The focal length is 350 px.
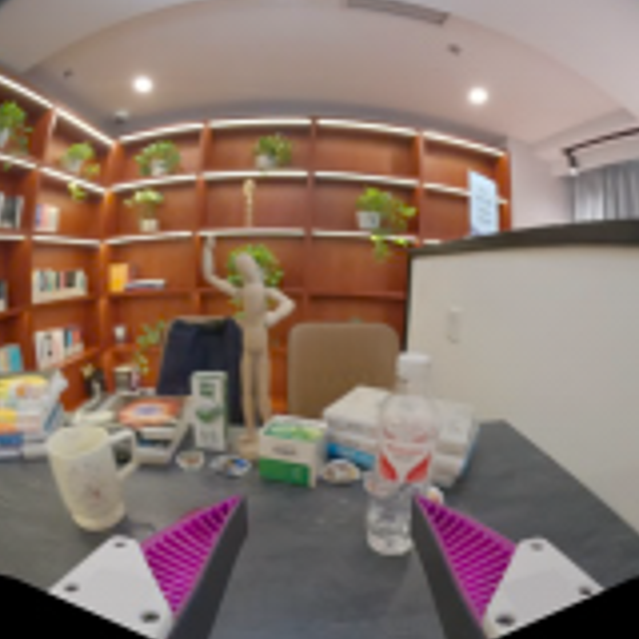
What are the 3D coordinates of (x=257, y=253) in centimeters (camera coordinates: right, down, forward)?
(-42.1, -45.9, 234.9)

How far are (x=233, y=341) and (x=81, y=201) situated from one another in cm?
215.0

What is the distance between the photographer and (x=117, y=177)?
7.659ft

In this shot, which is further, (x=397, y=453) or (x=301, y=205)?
(x=301, y=205)

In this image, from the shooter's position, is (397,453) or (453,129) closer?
(397,453)

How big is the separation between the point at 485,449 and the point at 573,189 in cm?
312.1

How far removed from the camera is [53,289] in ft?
5.943

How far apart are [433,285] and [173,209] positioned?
211.5 centimetres

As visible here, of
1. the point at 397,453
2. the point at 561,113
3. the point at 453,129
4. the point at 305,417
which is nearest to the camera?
the point at 397,453

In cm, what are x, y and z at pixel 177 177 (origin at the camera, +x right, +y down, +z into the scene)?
(-104.0, -107.9, 229.3)

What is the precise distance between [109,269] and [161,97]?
4.603 ft

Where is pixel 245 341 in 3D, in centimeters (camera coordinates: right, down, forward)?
(-11.5, 3.2, 53.5)

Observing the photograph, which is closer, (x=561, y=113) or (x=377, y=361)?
(x=377, y=361)

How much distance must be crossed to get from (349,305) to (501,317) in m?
1.906

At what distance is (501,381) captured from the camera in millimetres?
746

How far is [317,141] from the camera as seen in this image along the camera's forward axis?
2490 mm

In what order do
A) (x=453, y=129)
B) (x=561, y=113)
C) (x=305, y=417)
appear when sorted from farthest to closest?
(x=453, y=129) → (x=561, y=113) → (x=305, y=417)

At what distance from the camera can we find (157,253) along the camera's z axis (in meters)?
2.506

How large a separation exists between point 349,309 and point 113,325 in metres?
1.905

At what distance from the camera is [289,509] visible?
40.8cm

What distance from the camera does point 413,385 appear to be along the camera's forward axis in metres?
0.299

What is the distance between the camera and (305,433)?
480 mm

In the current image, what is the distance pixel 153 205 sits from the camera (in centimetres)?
236.5
